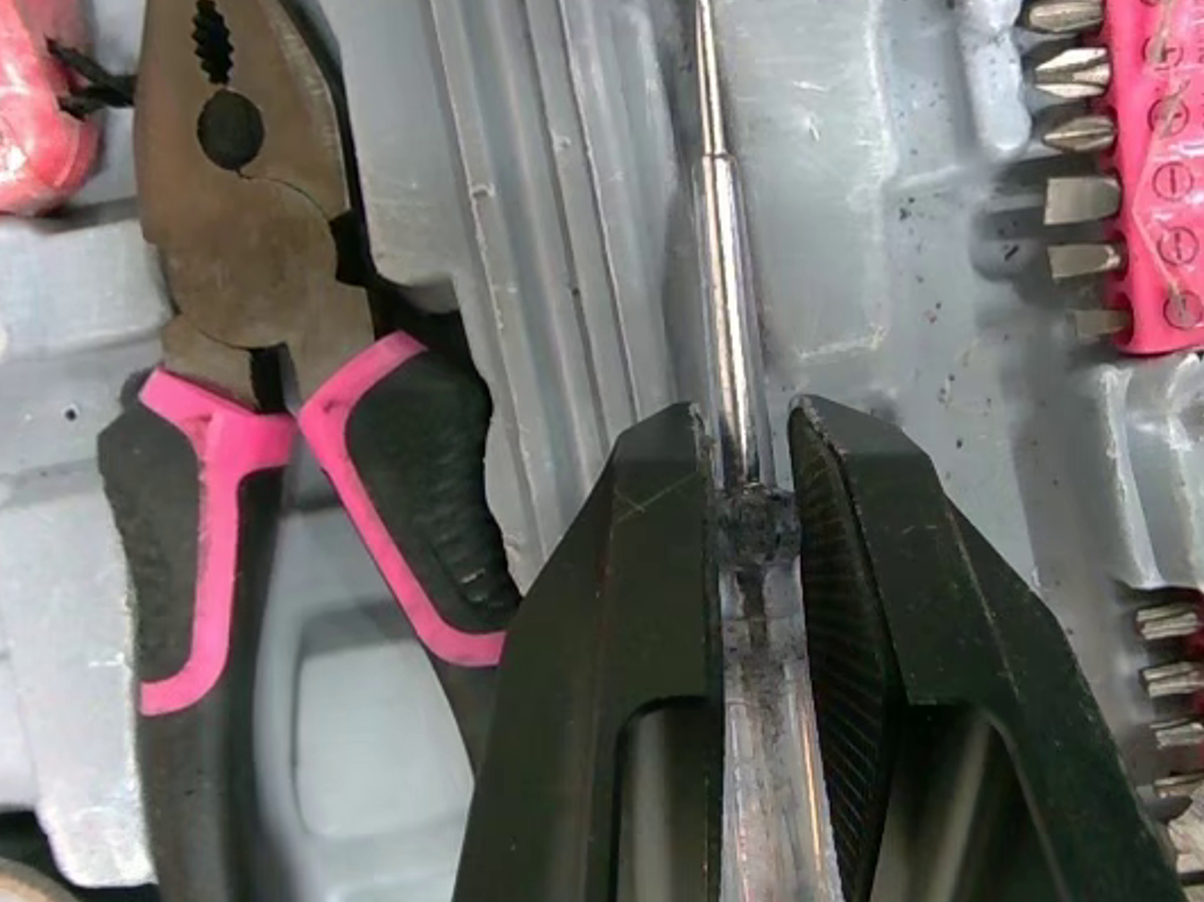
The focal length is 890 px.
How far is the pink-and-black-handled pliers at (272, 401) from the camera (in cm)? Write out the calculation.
Real size ≈ 4.5 cm
Endpoints: (115, 423), (470, 375)
Apparent size = √((470 − 115)² + (423 − 375)²) = 358 px
Depth = focal length × real size ÷ apparent size = 890 × 4.5 ÷ 358 = 11.2 cm
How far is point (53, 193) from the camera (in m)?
0.11
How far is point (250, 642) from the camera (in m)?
0.12
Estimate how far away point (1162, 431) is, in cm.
11.0
